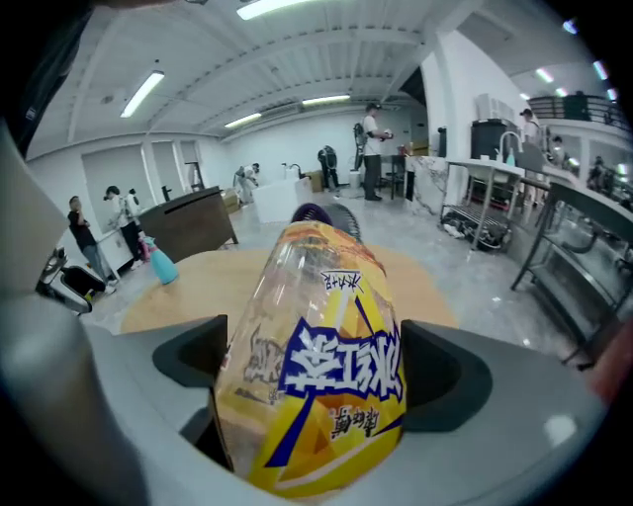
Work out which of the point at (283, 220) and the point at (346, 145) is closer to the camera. The point at (283, 220).
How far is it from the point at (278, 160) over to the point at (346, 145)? About 2.39 metres.
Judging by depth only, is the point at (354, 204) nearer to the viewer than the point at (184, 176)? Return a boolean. True
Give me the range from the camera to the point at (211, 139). About 3.87 metres.
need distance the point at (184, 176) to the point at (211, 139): About 1.73 metres.
